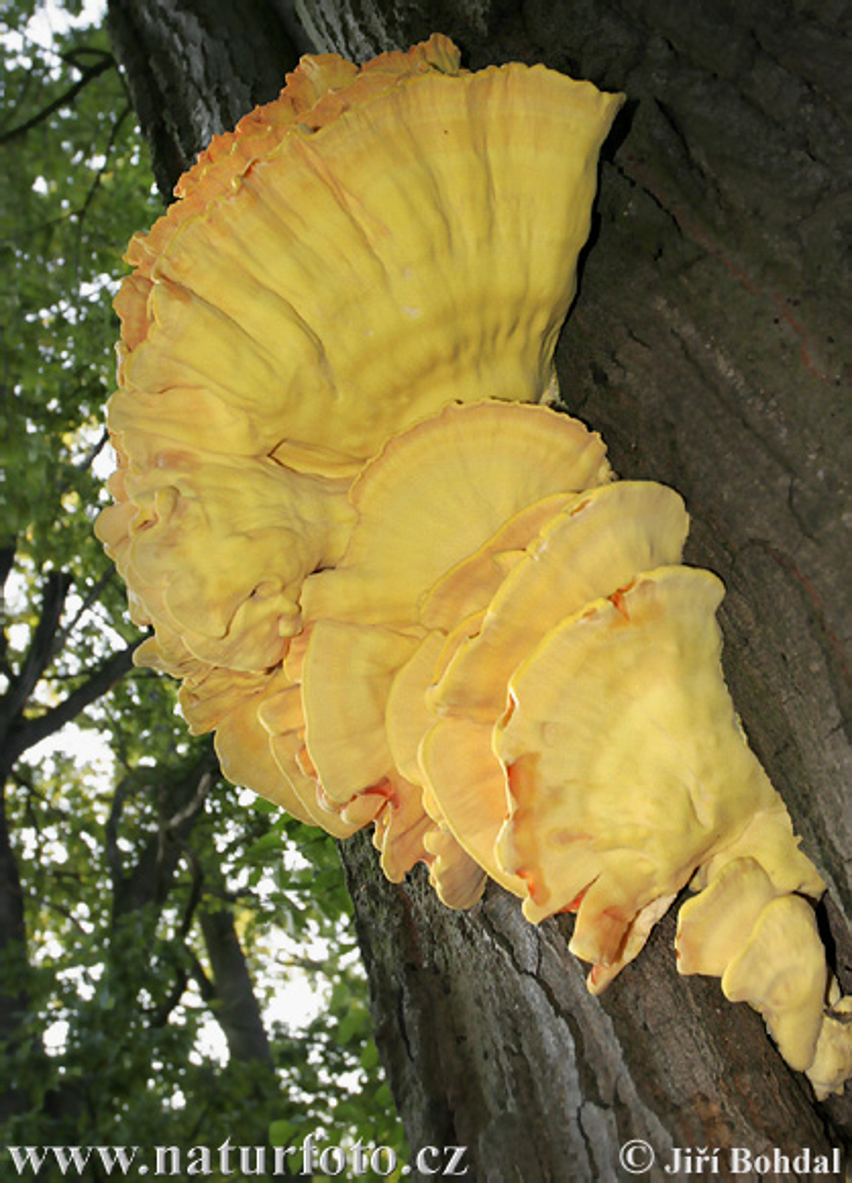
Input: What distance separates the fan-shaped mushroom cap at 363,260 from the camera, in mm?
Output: 613
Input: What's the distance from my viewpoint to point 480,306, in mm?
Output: 645
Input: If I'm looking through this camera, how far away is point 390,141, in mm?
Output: 602
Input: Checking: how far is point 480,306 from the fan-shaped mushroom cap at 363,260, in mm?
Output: 66
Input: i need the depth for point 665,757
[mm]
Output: 597
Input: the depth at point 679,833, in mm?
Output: 592
